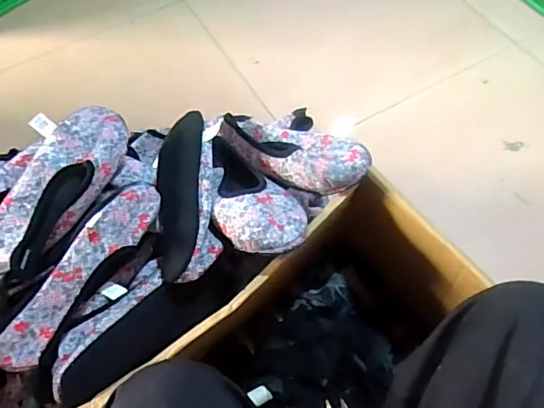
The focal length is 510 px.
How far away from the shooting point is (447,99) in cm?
111.0

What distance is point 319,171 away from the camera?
64.0 cm

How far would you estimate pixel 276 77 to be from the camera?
1175 millimetres

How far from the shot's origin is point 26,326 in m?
0.58

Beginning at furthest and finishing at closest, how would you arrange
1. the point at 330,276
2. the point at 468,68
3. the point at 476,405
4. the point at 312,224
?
the point at 468,68 → the point at 330,276 → the point at 312,224 → the point at 476,405

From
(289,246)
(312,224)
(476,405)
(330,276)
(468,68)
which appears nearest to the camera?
(476,405)

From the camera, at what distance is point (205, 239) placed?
624 millimetres

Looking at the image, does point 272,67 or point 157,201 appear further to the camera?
point 272,67

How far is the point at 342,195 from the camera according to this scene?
2.136 feet

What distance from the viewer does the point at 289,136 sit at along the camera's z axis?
0.71 metres

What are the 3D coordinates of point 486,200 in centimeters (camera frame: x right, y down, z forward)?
(43.8, -0.8, 101.7)

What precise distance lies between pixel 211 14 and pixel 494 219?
2.841 feet

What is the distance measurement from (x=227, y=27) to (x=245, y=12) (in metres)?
0.07

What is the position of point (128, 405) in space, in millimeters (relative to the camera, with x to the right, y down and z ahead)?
(-116, 164, 416)

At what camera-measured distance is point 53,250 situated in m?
0.63

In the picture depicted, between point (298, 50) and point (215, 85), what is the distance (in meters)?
0.21

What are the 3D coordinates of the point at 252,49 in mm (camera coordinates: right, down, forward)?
(-47, -370, 1220)

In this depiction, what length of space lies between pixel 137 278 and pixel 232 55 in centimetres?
70.8

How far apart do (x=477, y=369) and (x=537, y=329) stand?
0.205 feet

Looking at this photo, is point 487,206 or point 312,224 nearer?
point 312,224

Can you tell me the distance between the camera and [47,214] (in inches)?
24.63

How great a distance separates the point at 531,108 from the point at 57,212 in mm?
969
